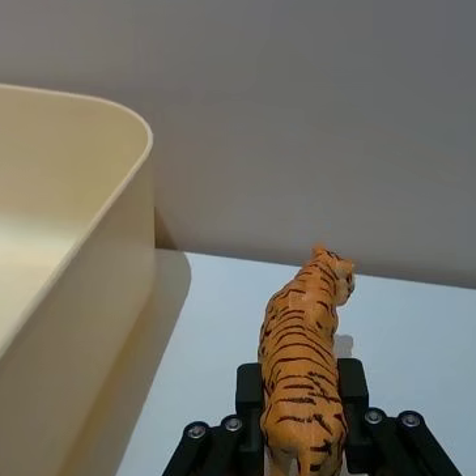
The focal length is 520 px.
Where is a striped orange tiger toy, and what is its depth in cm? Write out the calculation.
Pixel: (302, 347)
Edge pixels: (260, 364), (337, 368)
Apparent size = √((337 − 260)² + (368 − 364)²) = 77 px
Real size ≈ 2.5 cm
Depth = focal length × real size / apparent size = 520 × 2.5 / 77 = 16.9 cm
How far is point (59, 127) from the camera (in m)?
0.25
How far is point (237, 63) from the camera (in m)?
0.23
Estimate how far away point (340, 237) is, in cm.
28.7
